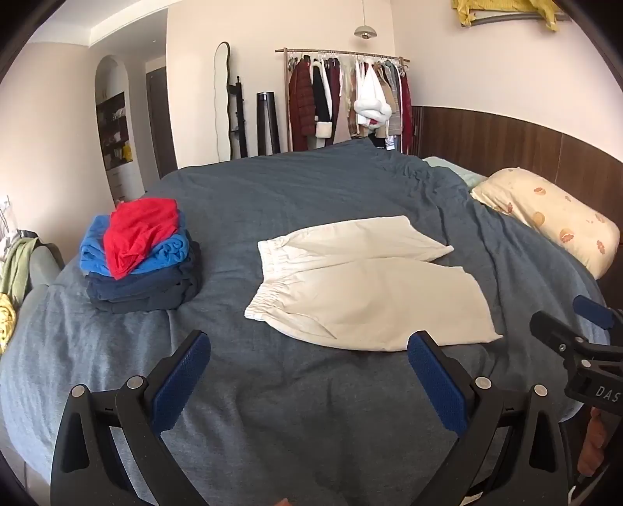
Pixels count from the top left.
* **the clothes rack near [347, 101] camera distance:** 143 cm
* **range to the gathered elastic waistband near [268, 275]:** 47 cm
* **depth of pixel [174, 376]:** 7 cm
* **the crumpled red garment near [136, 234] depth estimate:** 36 cm
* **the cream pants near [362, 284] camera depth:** 39 cm
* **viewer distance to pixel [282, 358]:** 31 cm
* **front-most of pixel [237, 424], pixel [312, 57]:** pixel [237, 424]
